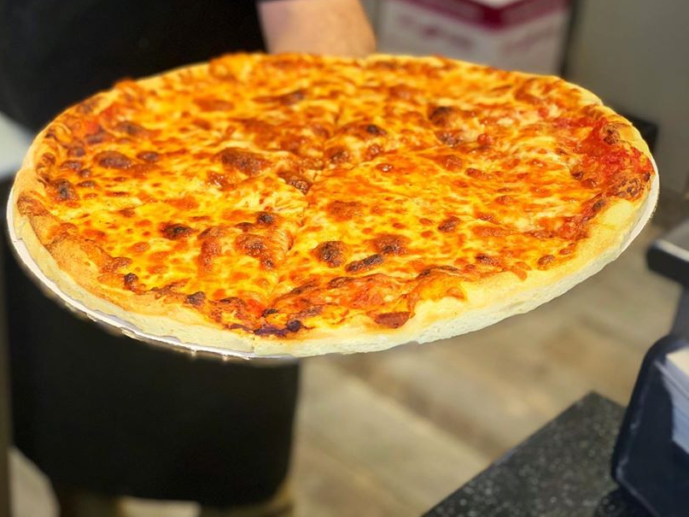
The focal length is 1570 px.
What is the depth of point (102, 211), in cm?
104.4
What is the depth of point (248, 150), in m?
1.090
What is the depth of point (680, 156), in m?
0.966
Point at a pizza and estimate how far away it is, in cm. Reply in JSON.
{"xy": [329, 197], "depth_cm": 105.4}
